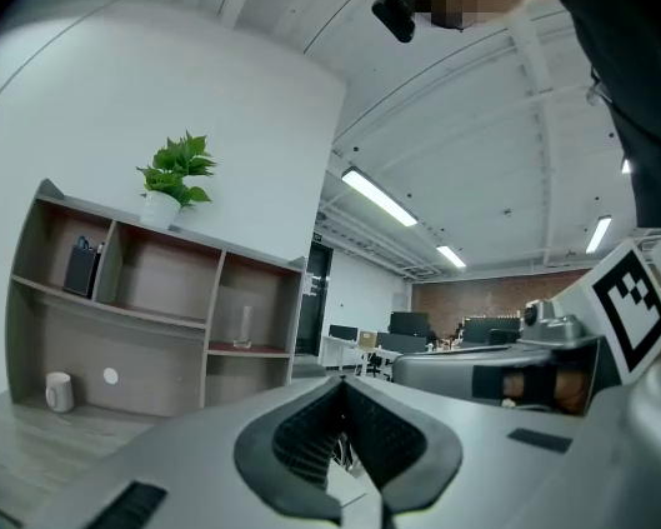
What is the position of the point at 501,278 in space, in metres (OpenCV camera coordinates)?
(4.255, 0.239, 3.635)

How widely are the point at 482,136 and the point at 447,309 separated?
4.39m

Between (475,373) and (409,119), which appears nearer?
(475,373)

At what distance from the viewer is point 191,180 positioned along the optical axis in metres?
0.56

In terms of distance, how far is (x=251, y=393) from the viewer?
21.69 inches

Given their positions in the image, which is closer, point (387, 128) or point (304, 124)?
point (304, 124)

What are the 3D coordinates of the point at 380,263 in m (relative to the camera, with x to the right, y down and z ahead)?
(1.239, -0.043, 4.569)

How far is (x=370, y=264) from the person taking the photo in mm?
4789

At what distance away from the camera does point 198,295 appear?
52.4 centimetres

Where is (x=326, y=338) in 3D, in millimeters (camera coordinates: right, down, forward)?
(-87, 1457, 3534)

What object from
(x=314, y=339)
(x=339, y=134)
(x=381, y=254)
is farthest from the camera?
(x=381, y=254)

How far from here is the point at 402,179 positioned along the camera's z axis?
7.173ft

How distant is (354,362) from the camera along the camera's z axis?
3996 millimetres

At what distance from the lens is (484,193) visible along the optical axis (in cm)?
196.9

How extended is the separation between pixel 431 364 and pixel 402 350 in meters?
2.56

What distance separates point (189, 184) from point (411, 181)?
2351 mm

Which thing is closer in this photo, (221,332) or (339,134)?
(221,332)

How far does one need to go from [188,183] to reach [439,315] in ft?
18.44

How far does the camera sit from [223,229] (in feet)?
1.99

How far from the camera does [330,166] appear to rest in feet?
6.43

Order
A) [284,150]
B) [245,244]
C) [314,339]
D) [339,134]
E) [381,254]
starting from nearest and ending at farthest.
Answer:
[245,244] < [284,150] < [339,134] < [314,339] < [381,254]

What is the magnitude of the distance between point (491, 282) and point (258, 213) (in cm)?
538.0

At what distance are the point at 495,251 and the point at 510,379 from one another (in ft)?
15.36
